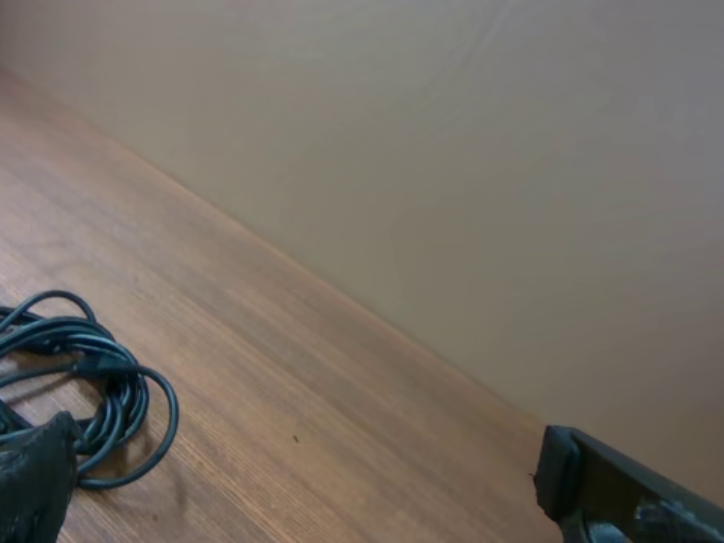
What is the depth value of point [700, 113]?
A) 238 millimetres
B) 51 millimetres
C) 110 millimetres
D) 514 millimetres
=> D)
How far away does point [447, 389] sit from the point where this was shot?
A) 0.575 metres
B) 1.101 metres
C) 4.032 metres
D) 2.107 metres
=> A)
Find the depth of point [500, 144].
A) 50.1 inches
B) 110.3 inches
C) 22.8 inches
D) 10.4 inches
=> C)
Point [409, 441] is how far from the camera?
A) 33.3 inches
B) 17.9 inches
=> B)
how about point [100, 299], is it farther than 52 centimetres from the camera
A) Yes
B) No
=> B)
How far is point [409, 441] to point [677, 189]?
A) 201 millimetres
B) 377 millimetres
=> B)
